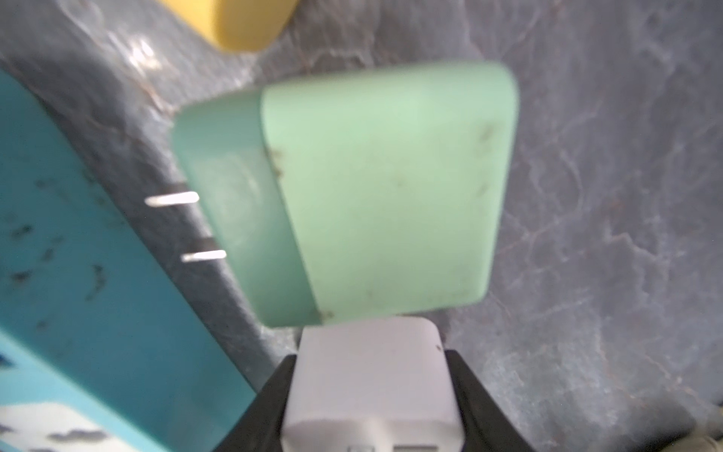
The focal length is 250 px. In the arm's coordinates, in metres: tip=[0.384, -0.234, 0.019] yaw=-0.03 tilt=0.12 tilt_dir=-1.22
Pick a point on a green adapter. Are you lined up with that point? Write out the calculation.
Green adapter: at (384, 196)
Going straight down, the gripper lands at: (363, 350)
Gap right in the picture ≈ 0.002 m
Gap up in the picture ≈ 0.078 m
Picture right, in the arm's axes = (cos(yaw), sin(yaw)) = (cos(-0.03), sin(-0.03)) = (1.000, -0.030)
Picture up, in the arm's axes = (-sin(yaw), cos(yaw)) = (0.030, 1.000)
Move = gap right * picture right + gap up * picture up = 0.002 * (1.000, -0.030) + 0.078 * (0.030, 1.000) = (0.004, 0.078) m
Goal = tip + move = (0.384, -0.234) + (0.004, 0.078) = (0.388, -0.156) m
Distance to move = sqrt(0.004^2 + 0.078^2) = 0.078 m
Lined up (within 0.02 m)? 0.078 >= 0.02, so no
